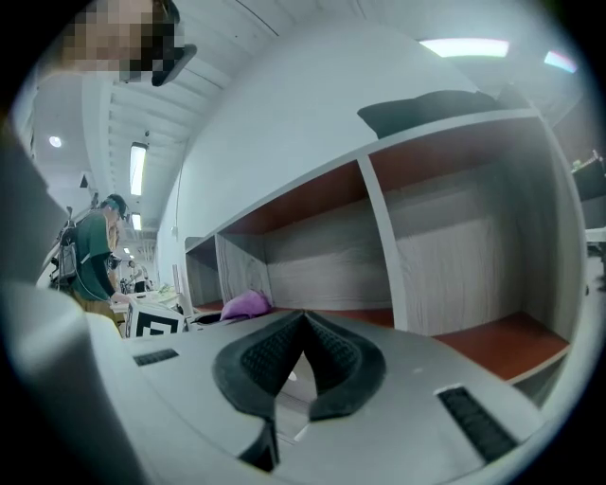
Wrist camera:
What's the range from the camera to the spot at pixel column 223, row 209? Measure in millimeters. 552 mm
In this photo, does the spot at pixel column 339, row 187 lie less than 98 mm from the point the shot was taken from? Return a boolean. false
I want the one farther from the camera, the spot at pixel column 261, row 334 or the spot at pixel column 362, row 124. the spot at pixel column 362, row 124
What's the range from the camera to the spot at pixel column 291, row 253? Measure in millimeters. 343 mm
